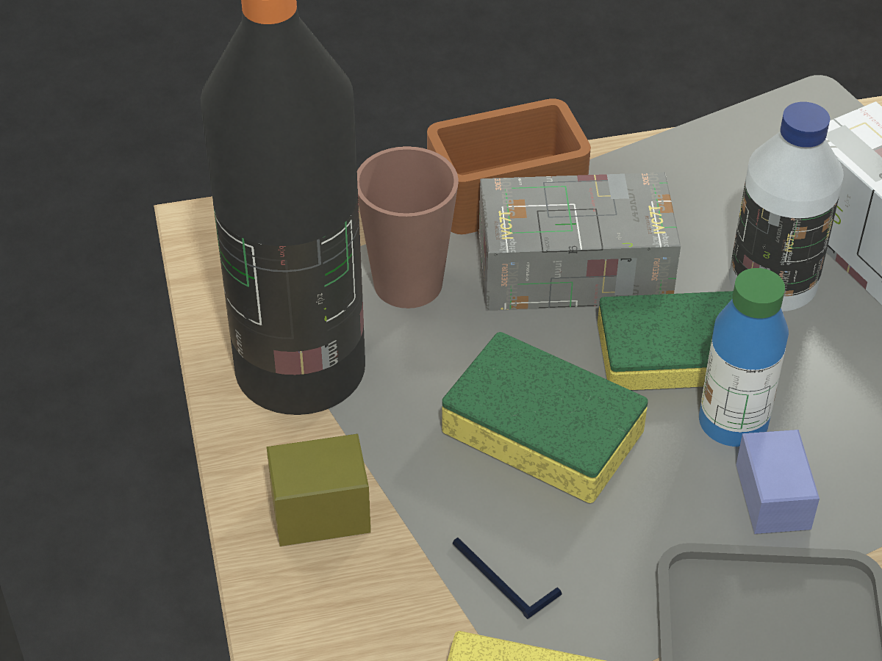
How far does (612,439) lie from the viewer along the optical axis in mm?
1086

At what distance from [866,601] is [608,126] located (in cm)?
160.1

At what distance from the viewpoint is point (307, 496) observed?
3.403ft

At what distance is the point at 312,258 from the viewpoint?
1041mm

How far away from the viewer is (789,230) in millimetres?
1150

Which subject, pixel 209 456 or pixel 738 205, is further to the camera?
pixel 738 205

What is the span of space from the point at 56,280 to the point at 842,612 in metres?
1.539

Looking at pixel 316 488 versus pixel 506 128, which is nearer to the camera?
pixel 316 488

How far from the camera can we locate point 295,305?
106.6 centimetres

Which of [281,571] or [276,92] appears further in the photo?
[281,571]

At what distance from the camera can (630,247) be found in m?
1.169

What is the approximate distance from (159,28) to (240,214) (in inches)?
70.45

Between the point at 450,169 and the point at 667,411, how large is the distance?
21.5 centimetres

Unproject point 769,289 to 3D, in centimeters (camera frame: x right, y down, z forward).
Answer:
(19.8, -2.5, 104.5)

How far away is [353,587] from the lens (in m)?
1.050

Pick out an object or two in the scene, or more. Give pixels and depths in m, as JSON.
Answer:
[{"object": "cup", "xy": [407, 237], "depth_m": 1.146}]

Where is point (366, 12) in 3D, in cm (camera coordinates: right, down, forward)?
(-11.8, -50.4, 275.9)

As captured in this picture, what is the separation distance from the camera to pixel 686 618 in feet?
3.383
